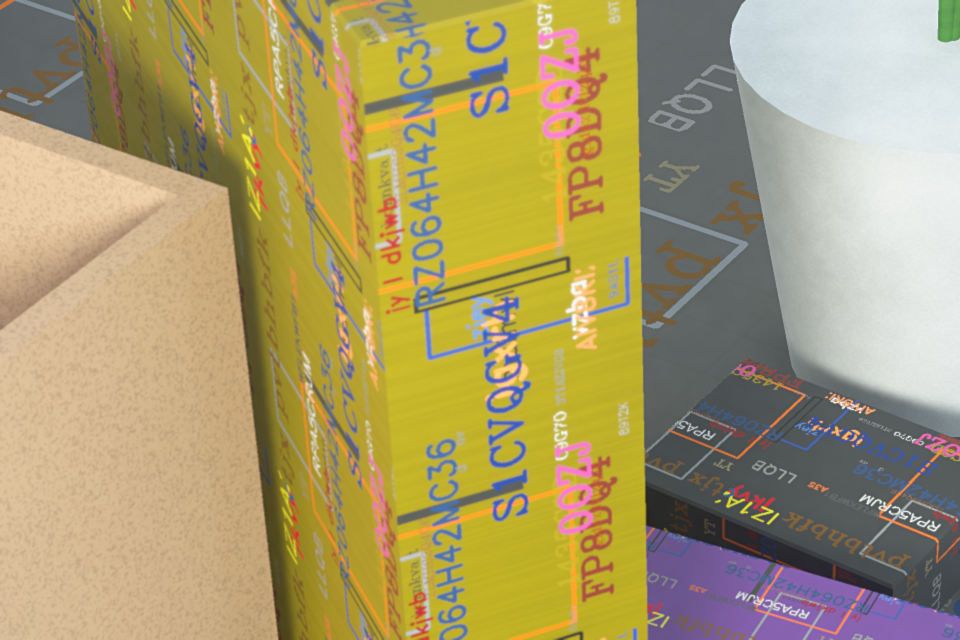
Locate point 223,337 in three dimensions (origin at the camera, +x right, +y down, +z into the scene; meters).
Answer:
(-0.053, 0.004, 0.624)

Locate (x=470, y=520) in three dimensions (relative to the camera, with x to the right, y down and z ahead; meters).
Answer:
(-0.002, 0.039, 0.589)

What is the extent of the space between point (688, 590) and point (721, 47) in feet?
1.170

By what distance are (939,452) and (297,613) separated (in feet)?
0.741

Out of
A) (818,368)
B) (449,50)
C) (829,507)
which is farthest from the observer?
(818,368)

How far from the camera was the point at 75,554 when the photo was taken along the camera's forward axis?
60.2 centimetres

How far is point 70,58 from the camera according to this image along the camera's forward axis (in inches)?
43.06

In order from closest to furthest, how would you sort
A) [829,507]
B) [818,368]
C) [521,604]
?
[521,604], [829,507], [818,368]

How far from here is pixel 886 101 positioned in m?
0.833

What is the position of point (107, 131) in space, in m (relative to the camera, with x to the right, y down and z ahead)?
(-0.094, -0.048, 0.759)

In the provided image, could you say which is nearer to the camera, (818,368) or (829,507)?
(829,507)

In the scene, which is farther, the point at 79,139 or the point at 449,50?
the point at 79,139

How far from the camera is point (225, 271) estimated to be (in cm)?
61.8

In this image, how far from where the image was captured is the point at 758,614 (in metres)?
0.757

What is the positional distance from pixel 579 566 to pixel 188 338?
3.62 inches

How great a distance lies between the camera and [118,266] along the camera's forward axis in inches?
23.15

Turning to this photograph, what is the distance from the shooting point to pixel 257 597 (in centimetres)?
66.6

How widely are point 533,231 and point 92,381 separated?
96mm

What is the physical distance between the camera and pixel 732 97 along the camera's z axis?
105.0 centimetres

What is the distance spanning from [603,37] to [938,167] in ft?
0.960

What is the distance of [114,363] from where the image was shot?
594 millimetres

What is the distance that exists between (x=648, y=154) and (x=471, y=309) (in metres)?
0.469
